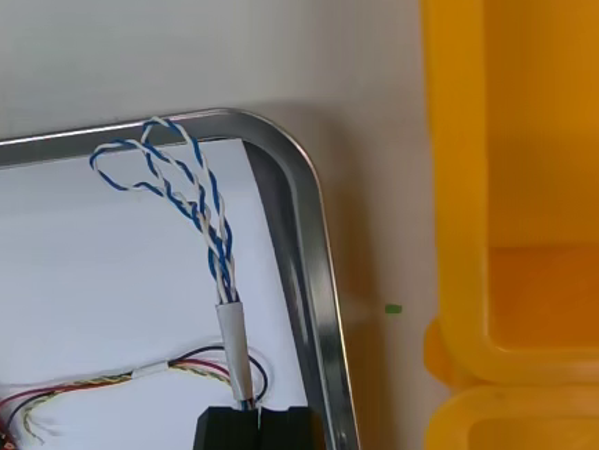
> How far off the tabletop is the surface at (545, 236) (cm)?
about 0 centimetres
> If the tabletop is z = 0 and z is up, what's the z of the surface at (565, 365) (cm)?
about 7 centimetres
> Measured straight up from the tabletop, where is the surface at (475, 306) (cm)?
about 7 centimetres
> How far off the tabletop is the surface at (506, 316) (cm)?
about 5 centimetres
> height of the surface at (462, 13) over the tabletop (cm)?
about 7 centimetres
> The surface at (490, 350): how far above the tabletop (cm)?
about 7 centimetres
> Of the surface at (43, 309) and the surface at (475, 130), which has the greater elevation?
the surface at (475, 130)
